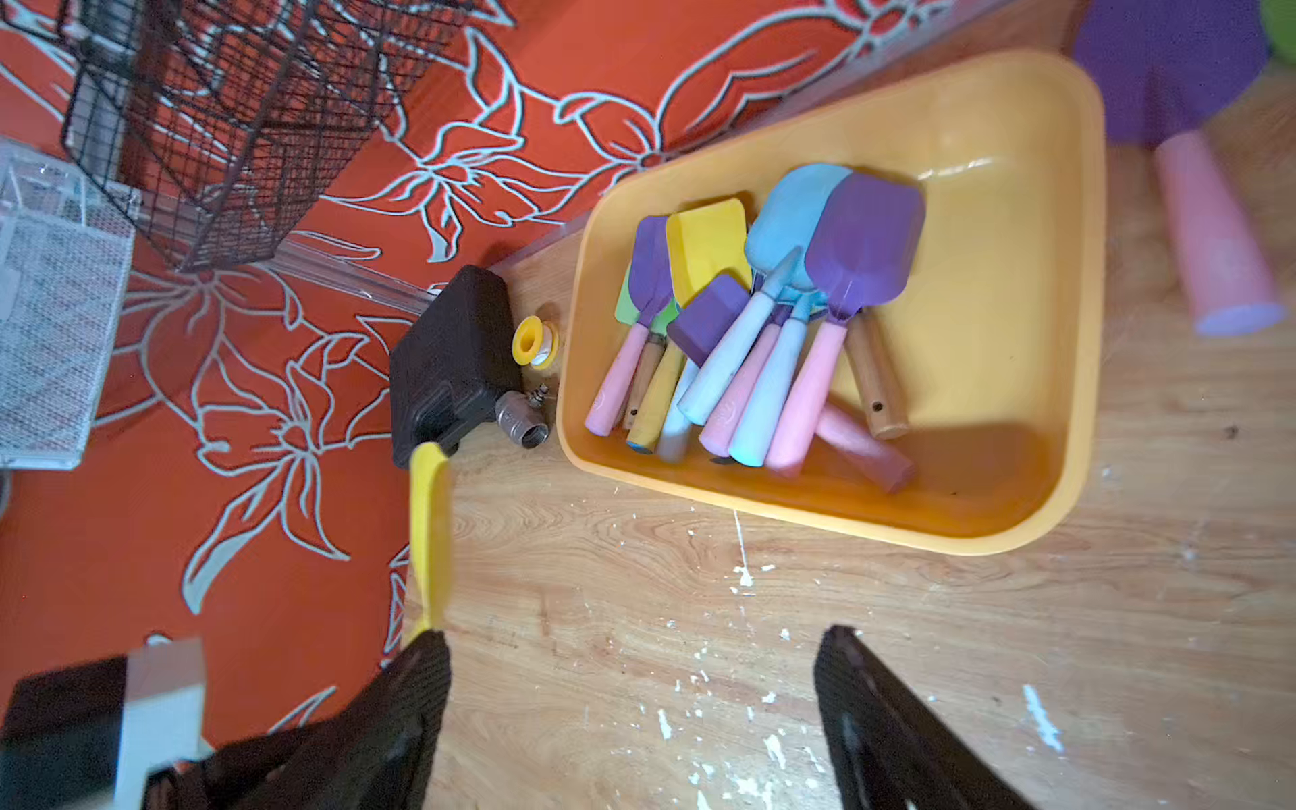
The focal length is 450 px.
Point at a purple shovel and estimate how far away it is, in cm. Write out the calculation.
Location: (861, 248)
Opposite edges: (802, 461), (881, 179)
Span in pixels = √((881 − 802)² + (461 − 179)²) = 293 px
Actual span ≈ 18.7 cm
Depth = focal length × actual span ÷ span in pixels = 450 × 18.7 ÷ 293 = 28.7 cm
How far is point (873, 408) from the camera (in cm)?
28.9
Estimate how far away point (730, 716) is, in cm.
34.7
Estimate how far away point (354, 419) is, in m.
0.715
